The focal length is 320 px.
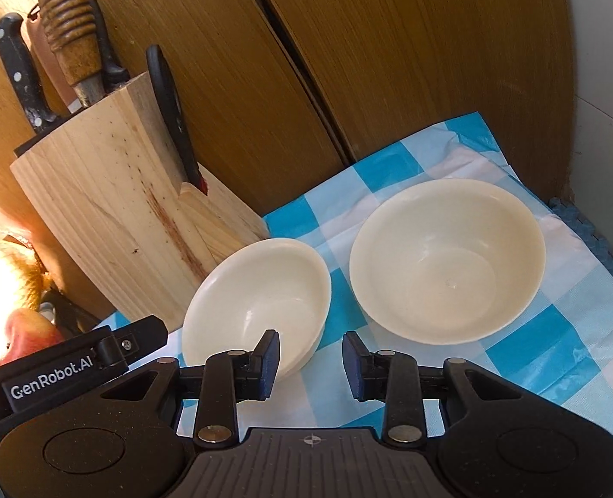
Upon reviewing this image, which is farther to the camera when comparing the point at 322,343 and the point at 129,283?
the point at 129,283

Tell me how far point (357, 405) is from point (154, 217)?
0.19m

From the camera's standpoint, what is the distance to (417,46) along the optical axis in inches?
9.66

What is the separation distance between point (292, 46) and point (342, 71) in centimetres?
4.9

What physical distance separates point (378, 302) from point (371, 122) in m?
0.19

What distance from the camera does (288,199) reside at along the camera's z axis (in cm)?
33.3

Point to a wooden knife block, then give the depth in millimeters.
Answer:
(127,223), 211 millimeters

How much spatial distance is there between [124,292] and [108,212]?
0.08 meters

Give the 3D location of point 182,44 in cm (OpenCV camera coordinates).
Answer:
(-9.8, -16.5, 20.6)

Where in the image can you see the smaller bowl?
(261, 304)

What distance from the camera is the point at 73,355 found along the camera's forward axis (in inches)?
3.39

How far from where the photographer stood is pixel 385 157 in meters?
0.30

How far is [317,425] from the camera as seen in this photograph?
180mm

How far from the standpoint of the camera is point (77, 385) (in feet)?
0.27

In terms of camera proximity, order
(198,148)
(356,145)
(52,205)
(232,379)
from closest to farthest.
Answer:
(232,379) < (52,205) < (198,148) < (356,145)

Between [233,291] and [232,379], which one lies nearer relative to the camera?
[232,379]

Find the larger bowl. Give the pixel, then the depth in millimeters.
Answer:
(446, 262), 206 millimeters

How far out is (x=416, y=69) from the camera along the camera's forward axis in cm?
26.1

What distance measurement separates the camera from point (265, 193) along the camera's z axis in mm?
322

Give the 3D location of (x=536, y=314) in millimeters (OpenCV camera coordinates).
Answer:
(142, 38, 159)

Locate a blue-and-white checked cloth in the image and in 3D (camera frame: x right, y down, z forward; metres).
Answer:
(527, 352), at (0.129, 0.059, 0.149)
